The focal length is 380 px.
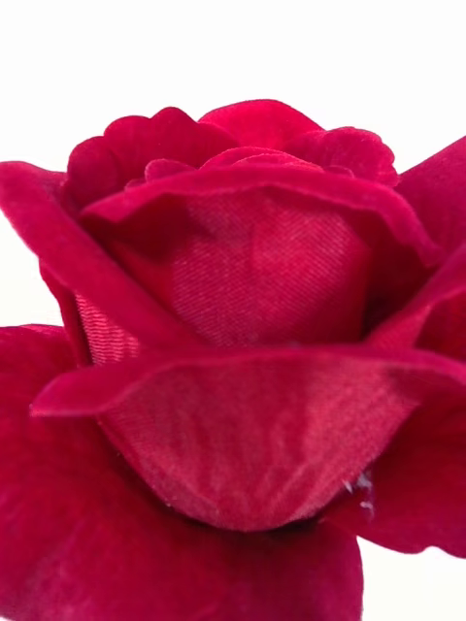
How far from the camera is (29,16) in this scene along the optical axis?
19.6cm

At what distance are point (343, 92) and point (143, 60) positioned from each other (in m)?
0.099

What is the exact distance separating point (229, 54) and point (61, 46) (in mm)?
89

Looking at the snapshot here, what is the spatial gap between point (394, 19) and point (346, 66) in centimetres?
2.6

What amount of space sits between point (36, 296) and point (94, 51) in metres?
0.132

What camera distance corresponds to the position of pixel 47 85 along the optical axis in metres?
0.199

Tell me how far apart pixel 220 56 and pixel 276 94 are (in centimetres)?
3.3

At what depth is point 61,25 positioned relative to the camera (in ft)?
0.634

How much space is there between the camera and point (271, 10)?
17.4 cm

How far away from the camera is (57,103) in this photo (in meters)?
0.199

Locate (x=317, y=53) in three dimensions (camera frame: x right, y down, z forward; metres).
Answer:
(0.041, -0.119, 0.174)

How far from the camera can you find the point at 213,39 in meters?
0.181

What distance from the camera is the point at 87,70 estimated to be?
194 millimetres

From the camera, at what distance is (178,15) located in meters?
0.182

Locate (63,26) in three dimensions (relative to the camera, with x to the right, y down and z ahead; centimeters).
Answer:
(-8.4, -14.6, 19.3)

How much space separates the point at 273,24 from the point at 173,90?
0.055 meters

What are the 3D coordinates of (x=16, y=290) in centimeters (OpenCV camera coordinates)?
(-12.2, -1.2, 21.7)

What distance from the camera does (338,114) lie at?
0.579 ft
